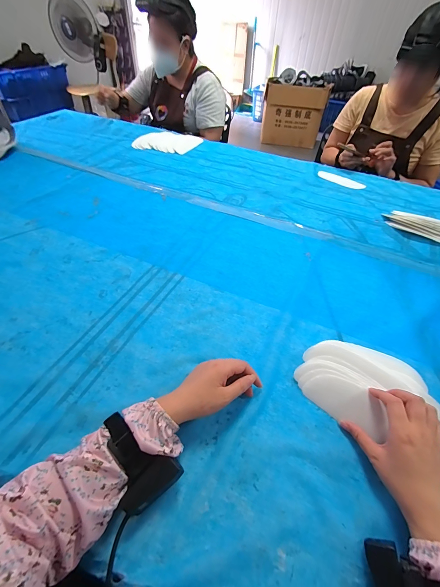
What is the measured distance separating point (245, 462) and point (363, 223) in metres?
0.697

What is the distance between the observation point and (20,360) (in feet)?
1.490

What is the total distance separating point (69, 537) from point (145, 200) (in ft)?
2.453

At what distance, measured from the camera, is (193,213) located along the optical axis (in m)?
0.772

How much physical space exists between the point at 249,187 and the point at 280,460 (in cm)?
76.9

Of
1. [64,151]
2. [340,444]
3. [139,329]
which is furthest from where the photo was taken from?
[64,151]

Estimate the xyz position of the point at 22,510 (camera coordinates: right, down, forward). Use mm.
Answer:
(-194, 214, 270)

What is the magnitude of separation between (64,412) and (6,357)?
162mm

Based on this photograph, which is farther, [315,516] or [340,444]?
[340,444]

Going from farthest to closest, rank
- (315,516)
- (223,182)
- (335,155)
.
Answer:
(335,155), (223,182), (315,516)

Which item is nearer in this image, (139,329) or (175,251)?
(139,329)

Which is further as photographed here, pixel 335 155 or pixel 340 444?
pixel 335 155

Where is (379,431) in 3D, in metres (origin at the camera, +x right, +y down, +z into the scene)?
(0.218, 0.190, 0.376)

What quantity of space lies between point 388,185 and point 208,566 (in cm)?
107.9

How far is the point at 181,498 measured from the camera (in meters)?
0.331

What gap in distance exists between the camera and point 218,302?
0.548m

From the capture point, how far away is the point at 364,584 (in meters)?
0.284

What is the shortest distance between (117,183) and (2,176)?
0.386 metres

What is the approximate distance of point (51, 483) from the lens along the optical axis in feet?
0.953

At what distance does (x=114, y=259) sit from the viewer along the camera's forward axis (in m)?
0.629

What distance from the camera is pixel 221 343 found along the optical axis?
18.89 inches

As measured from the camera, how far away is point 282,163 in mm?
1037

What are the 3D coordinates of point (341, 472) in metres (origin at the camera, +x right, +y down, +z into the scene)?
(0.158, 0.233, 0.357)
